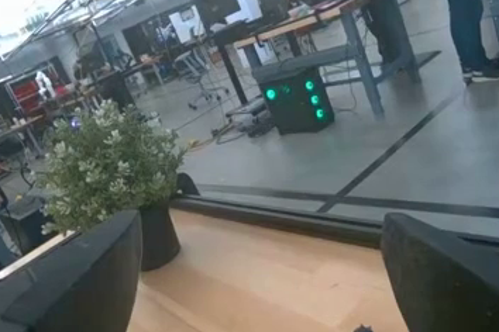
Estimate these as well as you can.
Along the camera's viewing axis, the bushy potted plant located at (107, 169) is 52 cm out.
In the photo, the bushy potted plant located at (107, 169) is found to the left of the gripper.
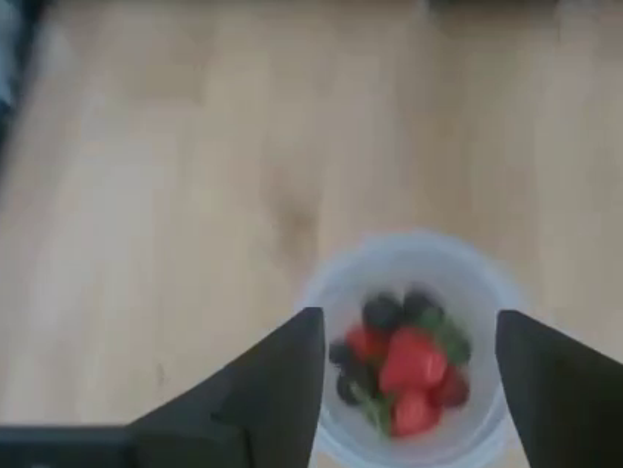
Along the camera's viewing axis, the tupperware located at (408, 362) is 25 cm out.
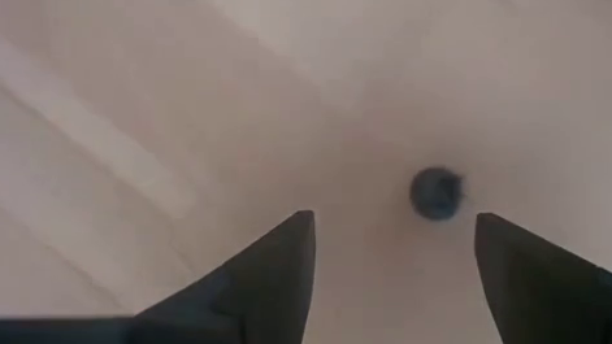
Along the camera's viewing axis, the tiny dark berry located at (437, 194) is 12 cm out.
